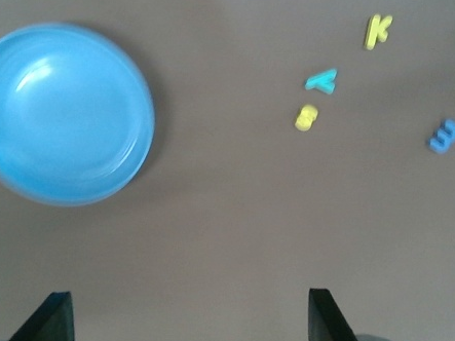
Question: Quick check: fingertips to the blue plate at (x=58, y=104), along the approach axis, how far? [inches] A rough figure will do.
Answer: 11

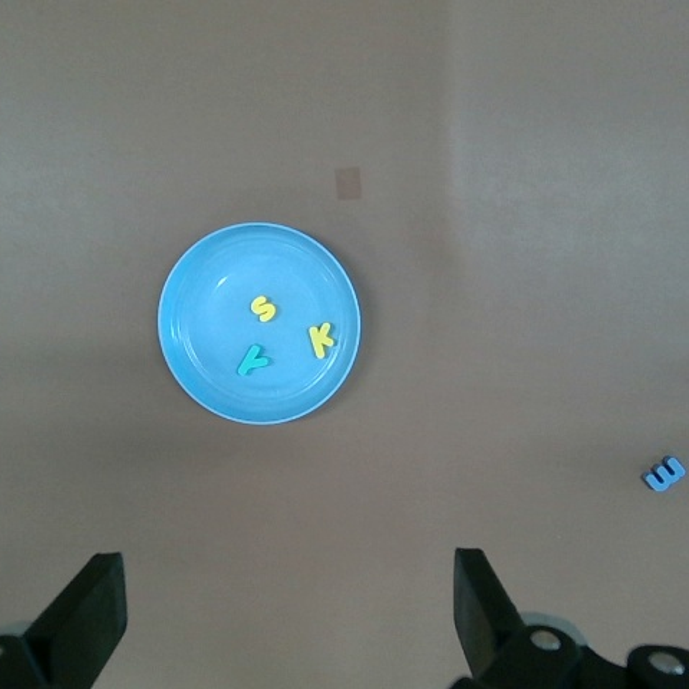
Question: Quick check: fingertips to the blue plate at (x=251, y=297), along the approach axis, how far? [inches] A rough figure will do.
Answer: 16

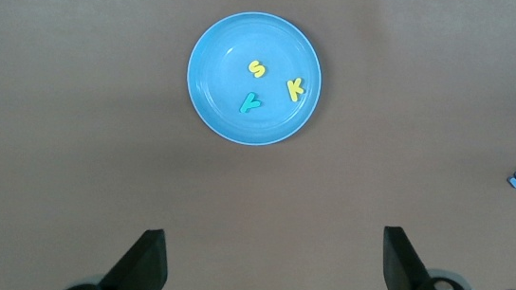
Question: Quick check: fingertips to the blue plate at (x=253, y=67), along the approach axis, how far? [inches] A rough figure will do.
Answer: 16

